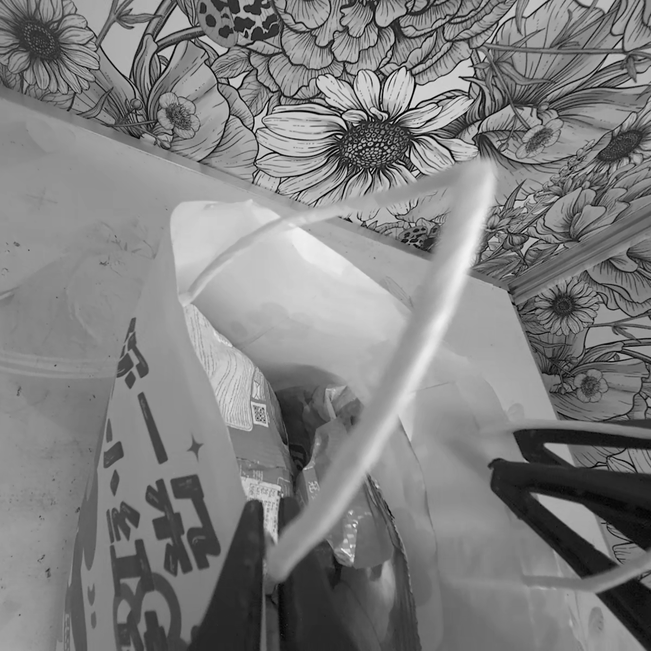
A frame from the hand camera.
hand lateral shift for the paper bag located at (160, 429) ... Left: 1.4 inches
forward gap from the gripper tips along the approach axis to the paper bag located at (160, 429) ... 1.2 inches
